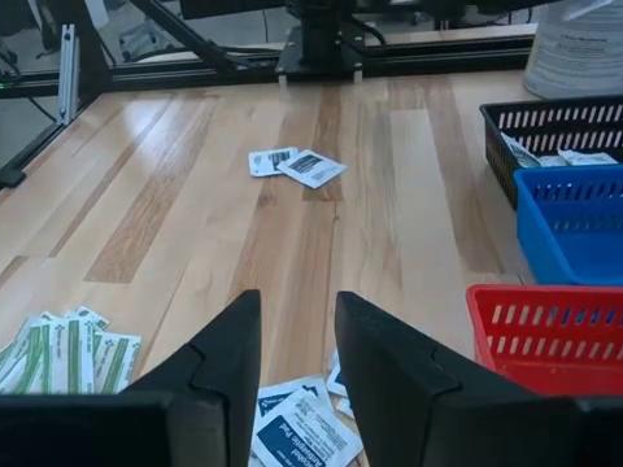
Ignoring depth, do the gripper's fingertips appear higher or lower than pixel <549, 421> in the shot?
higher
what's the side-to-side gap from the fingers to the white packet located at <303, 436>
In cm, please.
right: 1.4 cm
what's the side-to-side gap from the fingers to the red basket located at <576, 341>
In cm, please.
right: 16.9 cm
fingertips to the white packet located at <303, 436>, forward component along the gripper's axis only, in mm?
84 mm
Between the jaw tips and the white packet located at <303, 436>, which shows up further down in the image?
the white packet located at <303, 436>
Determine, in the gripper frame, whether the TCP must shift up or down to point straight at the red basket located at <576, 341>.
down
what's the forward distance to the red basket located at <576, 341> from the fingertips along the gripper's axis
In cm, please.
10.4 cm
